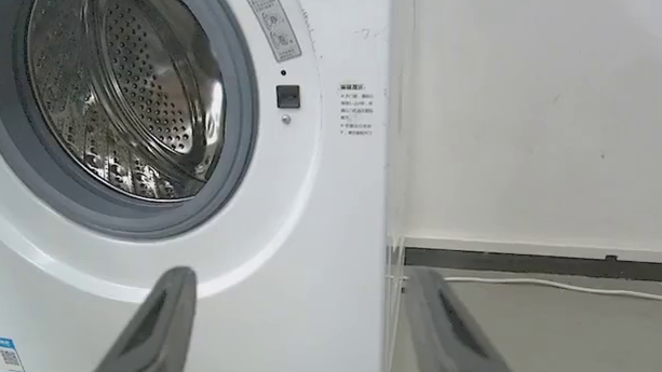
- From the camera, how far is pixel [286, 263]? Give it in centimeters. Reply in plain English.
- The z-distance from the camera to pixel [286, 263] is 56.0cm.
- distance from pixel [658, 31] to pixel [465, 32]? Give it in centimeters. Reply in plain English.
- The distance from pixel [658, 31] to pixel [465, 32] is 29.6cm.
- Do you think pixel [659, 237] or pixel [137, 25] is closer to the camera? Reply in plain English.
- Weighing pixel [659, 237] against pixel [137, 25] for camera distance, the nearer is pixel [137, 25].
